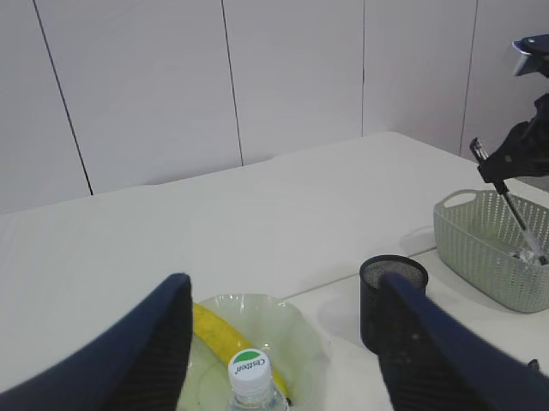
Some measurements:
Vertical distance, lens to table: 0.44 metres
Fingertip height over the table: 0.35 metres
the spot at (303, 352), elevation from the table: 0.04 metres
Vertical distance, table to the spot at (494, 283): 0.04 metres
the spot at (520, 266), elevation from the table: 0.08 metres
